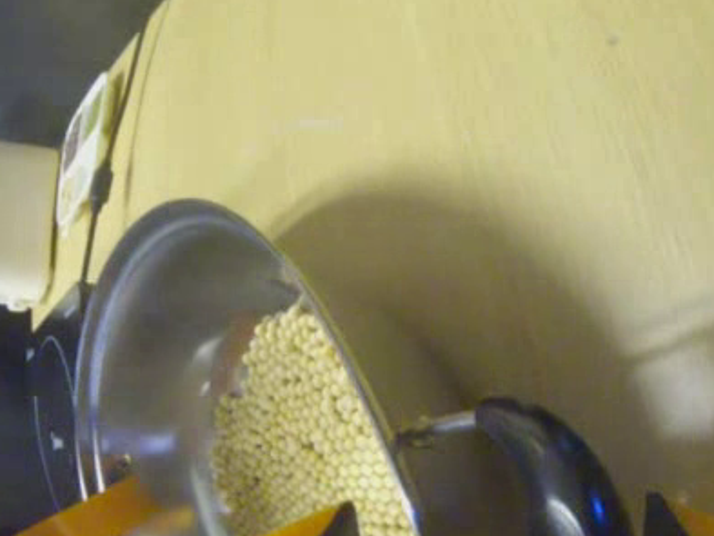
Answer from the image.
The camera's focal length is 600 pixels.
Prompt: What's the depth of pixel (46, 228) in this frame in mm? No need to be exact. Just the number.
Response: 733

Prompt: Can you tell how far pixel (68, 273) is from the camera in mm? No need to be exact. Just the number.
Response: 661

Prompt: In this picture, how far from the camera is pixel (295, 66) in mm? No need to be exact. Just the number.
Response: 318

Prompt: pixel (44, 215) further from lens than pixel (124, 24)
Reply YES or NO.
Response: YES

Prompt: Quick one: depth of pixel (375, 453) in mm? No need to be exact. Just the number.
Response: 222

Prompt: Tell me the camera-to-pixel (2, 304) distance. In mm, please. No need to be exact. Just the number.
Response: 728

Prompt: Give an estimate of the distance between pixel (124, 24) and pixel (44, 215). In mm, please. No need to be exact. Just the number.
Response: 323

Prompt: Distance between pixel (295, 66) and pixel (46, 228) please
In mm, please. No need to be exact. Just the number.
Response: 582

